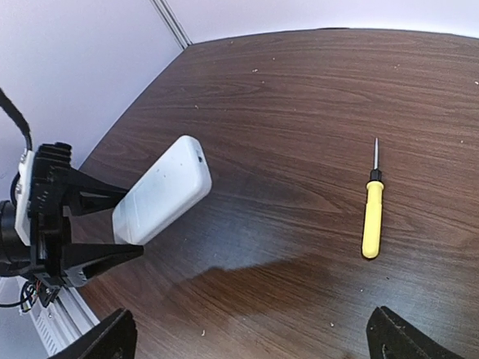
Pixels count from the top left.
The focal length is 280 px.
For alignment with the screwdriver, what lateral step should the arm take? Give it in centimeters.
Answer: Right 13.3cm.
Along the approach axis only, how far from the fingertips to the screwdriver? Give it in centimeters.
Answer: Roughly 18.5cm.
